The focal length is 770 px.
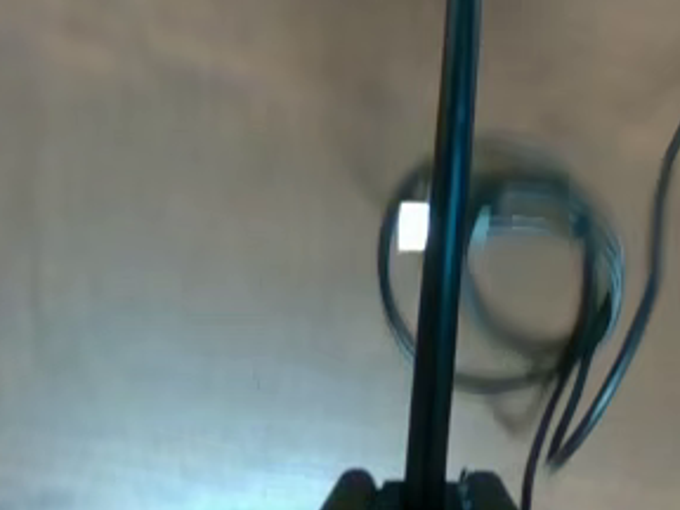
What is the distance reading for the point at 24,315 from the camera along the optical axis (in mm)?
339

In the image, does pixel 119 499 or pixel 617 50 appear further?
pixel 617 50

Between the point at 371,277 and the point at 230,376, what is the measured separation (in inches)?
3.00

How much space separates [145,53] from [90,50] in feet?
0.074

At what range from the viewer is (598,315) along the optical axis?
14.18 inches

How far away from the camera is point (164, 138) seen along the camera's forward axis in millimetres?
345

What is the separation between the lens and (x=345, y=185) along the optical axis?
1.154 feet

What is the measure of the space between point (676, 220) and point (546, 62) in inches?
3.99

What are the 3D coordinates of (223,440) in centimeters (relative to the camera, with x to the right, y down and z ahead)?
(-5.0, 8.1, 34.4)

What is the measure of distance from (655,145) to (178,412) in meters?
0.257

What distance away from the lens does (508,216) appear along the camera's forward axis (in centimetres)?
35.8

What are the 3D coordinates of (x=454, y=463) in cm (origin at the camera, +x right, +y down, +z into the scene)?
(5.4, 9.7, 35.2)

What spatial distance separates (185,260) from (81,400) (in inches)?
2.87

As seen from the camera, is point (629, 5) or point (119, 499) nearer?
point (119, 499)

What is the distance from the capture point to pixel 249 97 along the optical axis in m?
0.349

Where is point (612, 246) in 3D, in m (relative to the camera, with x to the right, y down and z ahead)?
(0.133, -0.004, 0.362)

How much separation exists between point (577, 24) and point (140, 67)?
0.674 ft

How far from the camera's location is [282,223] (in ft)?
1.144

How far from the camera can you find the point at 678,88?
36.7cm

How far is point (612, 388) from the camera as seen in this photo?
36.0 cm
